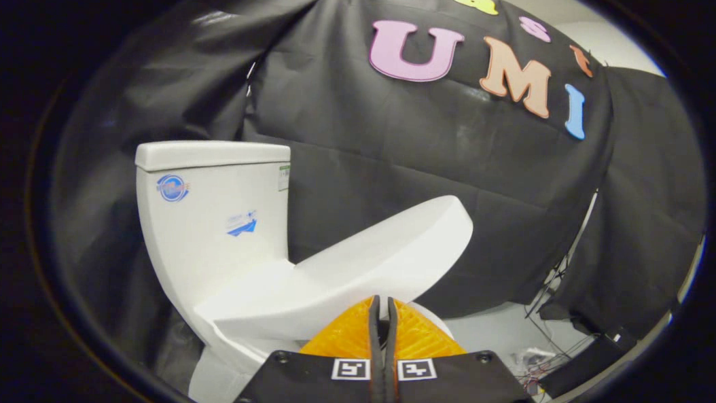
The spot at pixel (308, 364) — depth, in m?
approximately 0.061m
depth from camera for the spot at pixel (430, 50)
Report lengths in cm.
approximately 55.5cm
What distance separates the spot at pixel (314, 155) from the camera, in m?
approximately 0.679m
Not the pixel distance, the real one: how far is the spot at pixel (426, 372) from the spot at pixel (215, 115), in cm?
approximately 71.4cm
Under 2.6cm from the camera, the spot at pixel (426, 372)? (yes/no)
no
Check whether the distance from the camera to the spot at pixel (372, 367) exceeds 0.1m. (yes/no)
no
